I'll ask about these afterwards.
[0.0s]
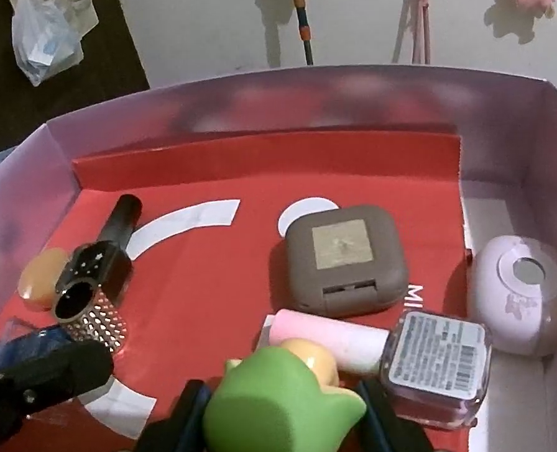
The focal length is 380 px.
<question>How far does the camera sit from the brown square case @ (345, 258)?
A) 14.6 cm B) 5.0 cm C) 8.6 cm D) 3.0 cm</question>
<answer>A</answer>
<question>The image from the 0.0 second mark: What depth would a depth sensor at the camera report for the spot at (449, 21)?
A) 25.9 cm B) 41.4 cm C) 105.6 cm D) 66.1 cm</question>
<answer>C</answer>
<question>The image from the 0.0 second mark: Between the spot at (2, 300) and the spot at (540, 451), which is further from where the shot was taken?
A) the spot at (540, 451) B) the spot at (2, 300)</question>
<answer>B</answer>
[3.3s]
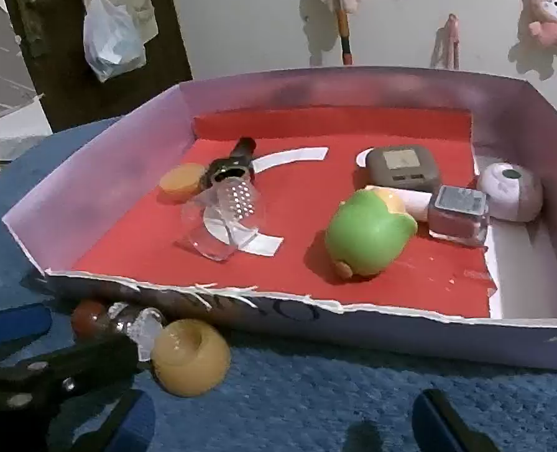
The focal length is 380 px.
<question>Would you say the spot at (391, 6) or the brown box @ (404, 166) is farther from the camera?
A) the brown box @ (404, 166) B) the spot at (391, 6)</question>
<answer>B</answer>
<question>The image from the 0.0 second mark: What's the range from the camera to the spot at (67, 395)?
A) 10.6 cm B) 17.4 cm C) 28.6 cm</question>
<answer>A</answer>
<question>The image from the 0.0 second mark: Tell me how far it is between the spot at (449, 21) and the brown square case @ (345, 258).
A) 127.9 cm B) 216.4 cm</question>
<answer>A</answer>
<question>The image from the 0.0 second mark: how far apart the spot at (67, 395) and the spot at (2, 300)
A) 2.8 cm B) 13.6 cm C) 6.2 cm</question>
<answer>B</answer>
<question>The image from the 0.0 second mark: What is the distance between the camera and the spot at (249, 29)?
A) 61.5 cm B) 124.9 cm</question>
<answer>B</answer>
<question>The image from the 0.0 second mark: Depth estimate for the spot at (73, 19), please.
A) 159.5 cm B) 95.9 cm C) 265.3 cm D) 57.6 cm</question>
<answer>B</answer>
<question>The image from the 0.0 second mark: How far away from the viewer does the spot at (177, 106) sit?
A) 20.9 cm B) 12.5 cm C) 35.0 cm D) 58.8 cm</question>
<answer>A</answer>
